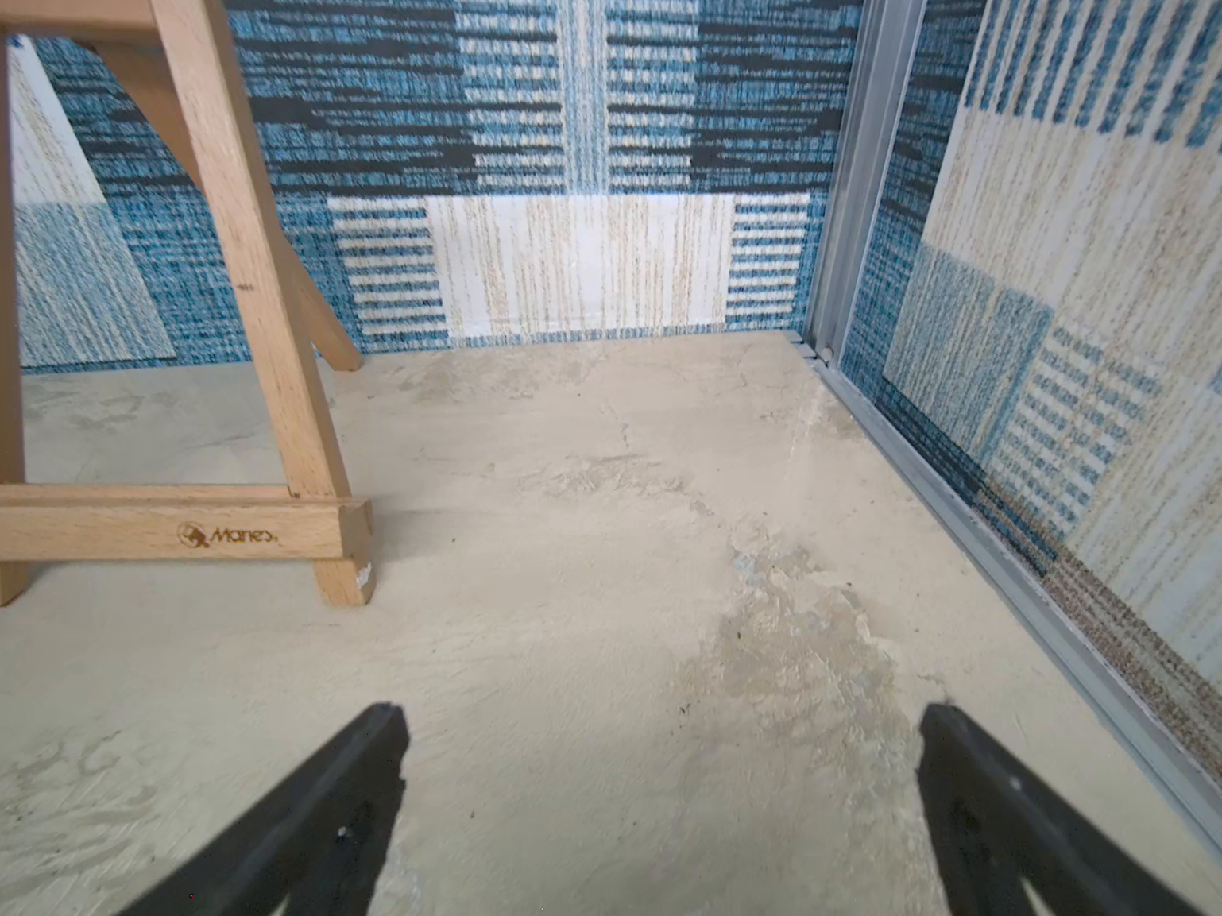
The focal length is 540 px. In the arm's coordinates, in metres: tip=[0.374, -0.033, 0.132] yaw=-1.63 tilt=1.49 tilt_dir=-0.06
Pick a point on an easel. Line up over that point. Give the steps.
Easel: pixel (158, 531)
Going straight down, the gripper lands: below the picture
Gap right in the picture ≈ -0.197 m
Gap up in the picture ≈ 0.102 m
Picture right, in the arm's axes = (cos(yaw), sin(yaw)) = (cos(-1.63), sin(-1.63)) = (-0.059, -0.998)
Picture up, in the arm's axes = (-sin(yaw), cos(yaw)) = (0.998, -0.059)
Move = gap right · picture right + gap up · picture up = -0.197 · (-0.059, -0.998) + 0.102 · (0.998, -0.059) = (0.113, 0.191) m
Target = tip + move = (0.374, -0.033) + (0.113, 0.191) = (0.487, 0.158) m
Distance to move = √(0.113² + 0.191²) = 0.222 m
Lined up before the move (within 0.02 m)? 0.222 ≥ 0.02, so no
